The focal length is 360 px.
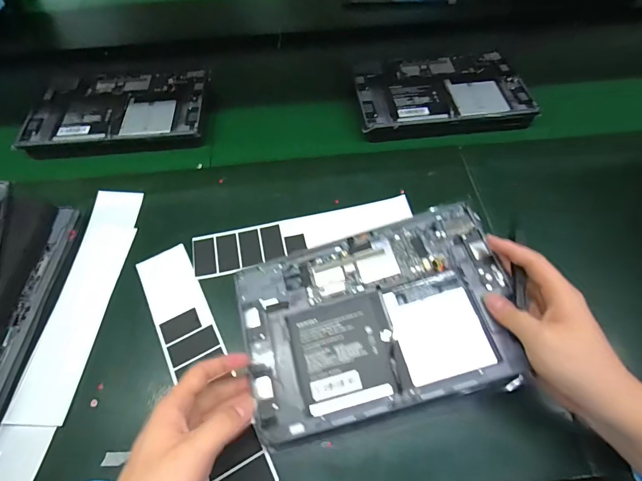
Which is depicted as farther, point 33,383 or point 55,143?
point 55,143

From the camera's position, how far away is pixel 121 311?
0.388 meters

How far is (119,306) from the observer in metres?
0.391

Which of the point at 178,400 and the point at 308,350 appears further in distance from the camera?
the point at 308,350

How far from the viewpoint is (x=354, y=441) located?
325 millimetres

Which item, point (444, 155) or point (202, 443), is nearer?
point (202, 443)

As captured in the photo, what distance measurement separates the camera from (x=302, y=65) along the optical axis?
622 millimetres

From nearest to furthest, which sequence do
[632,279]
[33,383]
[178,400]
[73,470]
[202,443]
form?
[202,443], [178,400], [73,470], [33,383], [632,279]

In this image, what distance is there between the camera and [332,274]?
364 millimetres

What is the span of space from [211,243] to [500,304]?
1.042ft

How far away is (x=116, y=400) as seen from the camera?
344mm

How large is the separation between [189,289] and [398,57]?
19.25 inches

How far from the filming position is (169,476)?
0.711ft

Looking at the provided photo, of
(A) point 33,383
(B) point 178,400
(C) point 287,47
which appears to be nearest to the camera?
(B) point 178,400

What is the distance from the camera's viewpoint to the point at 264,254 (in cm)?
41.8

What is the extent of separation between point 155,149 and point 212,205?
0.149 m

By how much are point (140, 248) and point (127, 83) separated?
1.033 ft

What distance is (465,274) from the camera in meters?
0.341

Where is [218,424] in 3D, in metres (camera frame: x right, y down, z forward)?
(-0.070, 0.126, 0.244)

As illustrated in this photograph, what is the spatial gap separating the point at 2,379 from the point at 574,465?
0.525m

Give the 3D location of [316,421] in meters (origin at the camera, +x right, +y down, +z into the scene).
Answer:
(-0.004, 0.157, 0.309)

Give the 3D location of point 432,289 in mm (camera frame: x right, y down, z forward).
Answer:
(106, 47, 337)

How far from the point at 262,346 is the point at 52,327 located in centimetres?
25.6
